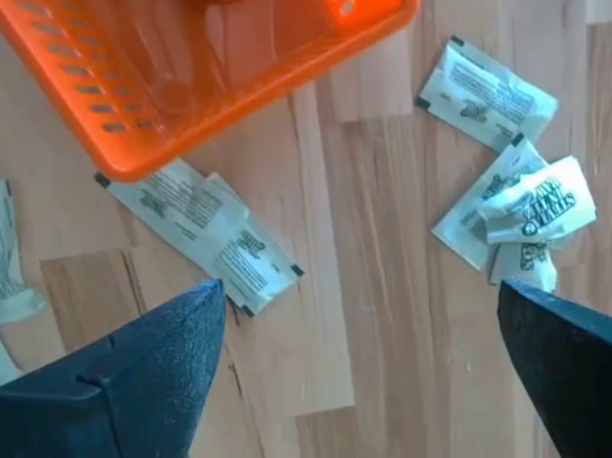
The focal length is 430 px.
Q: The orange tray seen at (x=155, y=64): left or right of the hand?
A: My answer: left.
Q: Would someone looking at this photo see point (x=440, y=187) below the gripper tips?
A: No.
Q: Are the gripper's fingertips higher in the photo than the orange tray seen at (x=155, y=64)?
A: No.
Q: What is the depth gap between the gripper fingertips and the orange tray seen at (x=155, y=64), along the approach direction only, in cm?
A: Still 9.2 centimetres.
